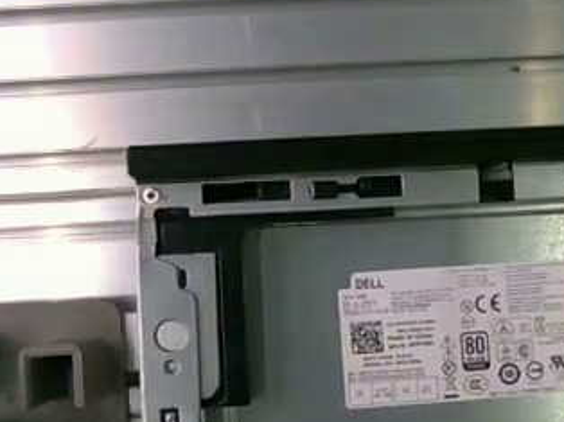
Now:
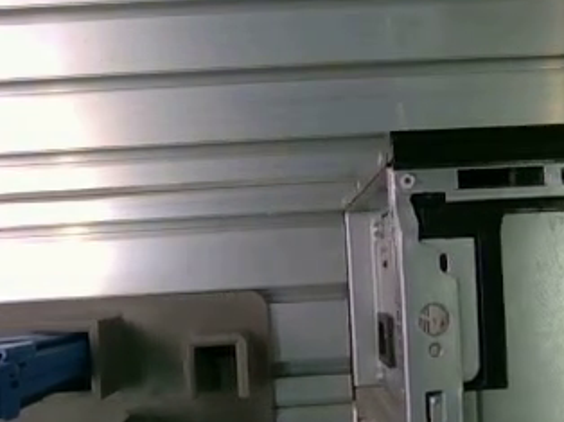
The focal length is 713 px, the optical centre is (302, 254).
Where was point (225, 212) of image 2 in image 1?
[81, 221]
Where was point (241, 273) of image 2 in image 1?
[97, 282]
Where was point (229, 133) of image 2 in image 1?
[86, 142]
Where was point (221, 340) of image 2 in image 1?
[57, 350]
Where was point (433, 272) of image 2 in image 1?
[170, 288]
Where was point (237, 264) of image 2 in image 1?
[94, 273]
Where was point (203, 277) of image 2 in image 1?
[59, 285]
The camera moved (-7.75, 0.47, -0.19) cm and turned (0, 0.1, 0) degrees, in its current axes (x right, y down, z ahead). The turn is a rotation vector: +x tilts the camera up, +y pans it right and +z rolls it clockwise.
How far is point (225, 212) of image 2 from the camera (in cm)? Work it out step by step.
Same point in image 1: (81, 221)
Lens distortion: small
Corrected for the turn = (81, 221) rotated by (0, -0.1, 0) degrees = (80, 221)
Disparity in x = 80 − 225 = -145 px
Pixels from centre = 80 − 302 = -222 px
Depth = (focal length × move right − pixels from centre × move ahead) ÷ disparity = (713 × (-7.75) − (-222) × (-0.19)) ÷ (-145) = (-5525.75 − 42.18) ÷ (-145) = -5567.93 ÷ (-145) = 38.4 cm
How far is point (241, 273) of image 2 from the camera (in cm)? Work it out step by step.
Same point in image 1: (97, 282)
Lens distortion: small
Corrected for the turn = (97, 282) rotated by (0, -0.1, 0) degrees = (96, 282)
Disparity in x = 96 − 241 = -145 px
Pixels from centre = 96 − 302 = -206 px
Depth = (focal length × move right − pixels from centre × move ahead) ÷ disparity = (713 × (-7.75) − (-206) × (-0.19)) ÷ (-145) = (-5525.75 − 39.14) ÷ (-145) = -5564.89 ÷ (-145) = 38.4 cm
